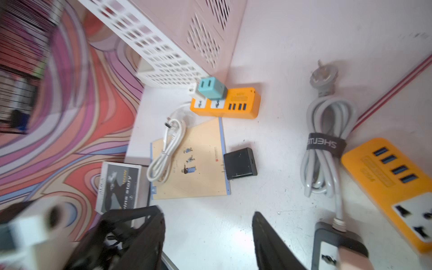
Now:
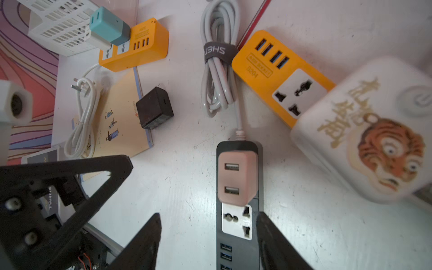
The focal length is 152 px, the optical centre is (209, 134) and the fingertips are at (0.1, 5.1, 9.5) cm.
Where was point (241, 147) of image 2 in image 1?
[346, 244]
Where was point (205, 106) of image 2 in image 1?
[309, 188]
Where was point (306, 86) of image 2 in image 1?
out of view
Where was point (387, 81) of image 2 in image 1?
out of view
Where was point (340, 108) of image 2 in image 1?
out of view
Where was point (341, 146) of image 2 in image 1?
out of view
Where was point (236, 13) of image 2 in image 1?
[352, 113]
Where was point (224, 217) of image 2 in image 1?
out of view
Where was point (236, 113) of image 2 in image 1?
[336, 200]
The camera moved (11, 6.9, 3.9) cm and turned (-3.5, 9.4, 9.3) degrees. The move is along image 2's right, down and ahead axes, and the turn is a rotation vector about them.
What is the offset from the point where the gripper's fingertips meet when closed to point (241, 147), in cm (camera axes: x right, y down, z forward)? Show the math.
Match in image 1: (346, 244)
Lens distortion: small
With the camera's turn undone = (346, 244) rotated by (3.5, -9.4, -9.3) degrees = (315, 200)
Shift in x = 315 - 241 = 74 px
Pixels from centre = 315 - 209 = 106 px
Depth = (focal length · move right - pixels from centre · move ahead) / shift = (152 · 11 - 106 · 3.9) / 74 = (1672 - 413.4) / 74 = 1258.6 / 74 = 17.0 cm
Right of the camera ≈ 3.5 cm
Down from the camera ≈ 1.3 cm
From the fingertips = (right, down, depth) - fingertips = (3.5, 1.3, 17.0) - (0.1, 5.1, 9.5) = (3.4, -3.8, 7.5) cm
Is that point where the fingertips would close? no
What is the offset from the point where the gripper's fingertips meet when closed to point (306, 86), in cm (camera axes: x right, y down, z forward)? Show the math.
Match in image 1: out of view, so can't triangulate
Estimated depth ≈ 14.4 cm
Right of the camera ≈ 9.3 cm
Down from the camera ≈ -4.3 cm
From the fingertips = (right, down, depth) - fingertips = (9.3, -4.3, 14.4) - (0.1, 5.1, 9.5) = (9.2, -9.4, 4.9) cm
Is that point where the fingertips would close? no
